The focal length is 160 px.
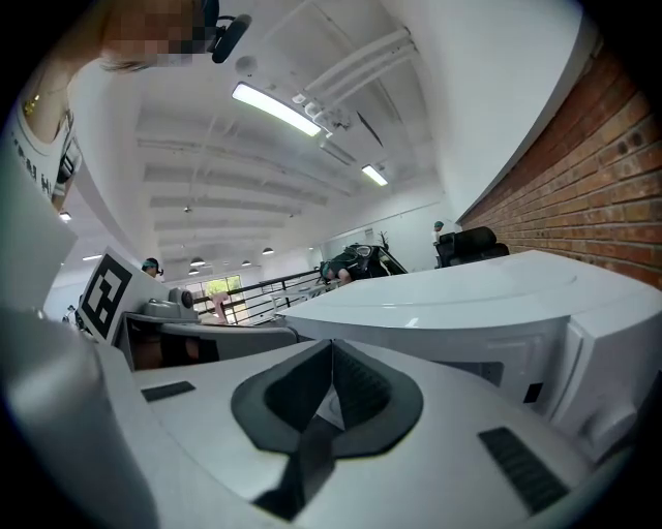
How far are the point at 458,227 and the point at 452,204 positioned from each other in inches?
28.69

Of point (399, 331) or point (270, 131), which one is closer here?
point (399, 331)

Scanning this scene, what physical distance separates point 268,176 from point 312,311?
13.406 feet

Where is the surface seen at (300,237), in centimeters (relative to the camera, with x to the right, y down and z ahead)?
(-111.7, -86.0, 513.0)

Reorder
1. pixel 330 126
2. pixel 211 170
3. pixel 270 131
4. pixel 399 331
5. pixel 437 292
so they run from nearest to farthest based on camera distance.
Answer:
pixel 399 331 < pixel 437 292 < pixel 330 126 < pixel 270 131 < pixel 211 170

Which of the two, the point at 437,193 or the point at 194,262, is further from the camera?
the point at 194,262

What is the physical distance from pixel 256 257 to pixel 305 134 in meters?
3.975

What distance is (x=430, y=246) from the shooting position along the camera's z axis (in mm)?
3826

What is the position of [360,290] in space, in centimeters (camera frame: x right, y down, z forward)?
(5.2, 5.5, 29.8)

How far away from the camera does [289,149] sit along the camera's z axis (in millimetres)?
2577

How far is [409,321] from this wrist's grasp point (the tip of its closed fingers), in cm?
7.2

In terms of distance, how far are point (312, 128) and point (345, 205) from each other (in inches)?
140.33

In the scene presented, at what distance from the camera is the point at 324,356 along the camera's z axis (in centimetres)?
9.2

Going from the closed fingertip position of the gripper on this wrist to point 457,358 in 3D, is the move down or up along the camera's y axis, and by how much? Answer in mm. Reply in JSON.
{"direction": "down", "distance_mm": 19}

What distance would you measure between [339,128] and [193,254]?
5.456 meters

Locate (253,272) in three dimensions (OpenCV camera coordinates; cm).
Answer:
(-263.0, 31.8, 480.4)

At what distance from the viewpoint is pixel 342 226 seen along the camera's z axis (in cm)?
515.2

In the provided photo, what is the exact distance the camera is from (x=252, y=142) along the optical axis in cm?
211.1

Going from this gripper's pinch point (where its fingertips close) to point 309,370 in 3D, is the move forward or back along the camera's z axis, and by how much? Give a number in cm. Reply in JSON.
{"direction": "back", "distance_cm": 3.0}

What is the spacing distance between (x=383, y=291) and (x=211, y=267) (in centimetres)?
575.3

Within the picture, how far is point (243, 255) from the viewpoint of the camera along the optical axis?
4.824 m

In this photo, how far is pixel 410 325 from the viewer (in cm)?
11.3

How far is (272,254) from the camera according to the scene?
16.480 feet

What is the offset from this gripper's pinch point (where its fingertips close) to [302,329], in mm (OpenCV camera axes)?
(-39, 45, 111)

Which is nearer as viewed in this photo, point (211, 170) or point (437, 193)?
point (211, 170)

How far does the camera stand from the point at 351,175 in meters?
4.063

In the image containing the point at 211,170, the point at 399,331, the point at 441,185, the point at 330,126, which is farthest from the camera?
the point at 441,185
